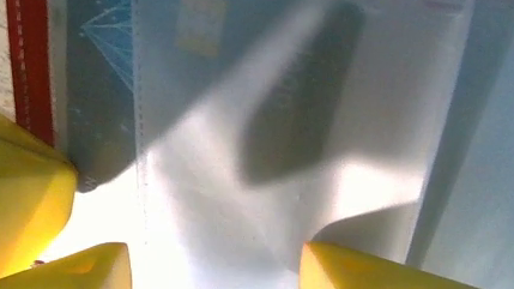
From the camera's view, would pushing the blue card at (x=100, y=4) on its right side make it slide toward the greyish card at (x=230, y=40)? no
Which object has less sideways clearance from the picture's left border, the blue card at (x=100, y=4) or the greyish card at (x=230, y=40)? the blue card
